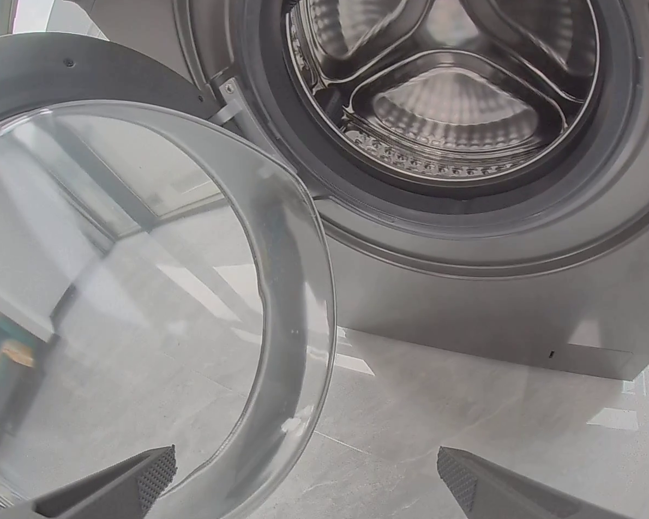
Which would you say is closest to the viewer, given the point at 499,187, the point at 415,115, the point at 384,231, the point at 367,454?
the point at 499,187

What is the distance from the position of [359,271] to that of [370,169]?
0.502 feet

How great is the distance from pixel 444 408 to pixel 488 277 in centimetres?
26.6

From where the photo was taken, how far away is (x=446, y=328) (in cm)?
44.5

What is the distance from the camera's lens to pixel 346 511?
367 mm

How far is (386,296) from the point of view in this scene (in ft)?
1.488

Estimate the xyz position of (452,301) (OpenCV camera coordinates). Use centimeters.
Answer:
(18.2, 5.4, 38.2)

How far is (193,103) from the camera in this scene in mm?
259

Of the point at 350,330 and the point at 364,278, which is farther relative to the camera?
the point at 350,330

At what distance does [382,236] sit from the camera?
0.359m

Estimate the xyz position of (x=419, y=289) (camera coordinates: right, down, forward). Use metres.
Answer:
(0.137, 0.041, 0.401)

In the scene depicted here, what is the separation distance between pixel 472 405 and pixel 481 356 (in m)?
0.089

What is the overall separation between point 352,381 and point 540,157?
1.627ft

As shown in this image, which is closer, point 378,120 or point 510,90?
point 510,90

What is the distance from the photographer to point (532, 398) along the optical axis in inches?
14.88

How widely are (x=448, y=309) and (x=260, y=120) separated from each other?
35.3cm

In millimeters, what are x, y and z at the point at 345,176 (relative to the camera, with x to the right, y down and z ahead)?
(25, -98, 333)

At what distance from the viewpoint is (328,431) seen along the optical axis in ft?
1.613

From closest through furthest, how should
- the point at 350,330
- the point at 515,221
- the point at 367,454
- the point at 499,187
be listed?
the point at 515,221, the point at 499,187, the point at 367,454, the point at 350,330

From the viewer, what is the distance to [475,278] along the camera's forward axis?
326 millimetres

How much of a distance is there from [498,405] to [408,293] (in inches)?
10.01

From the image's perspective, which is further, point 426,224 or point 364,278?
point 364,278

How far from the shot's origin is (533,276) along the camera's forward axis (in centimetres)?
27.8
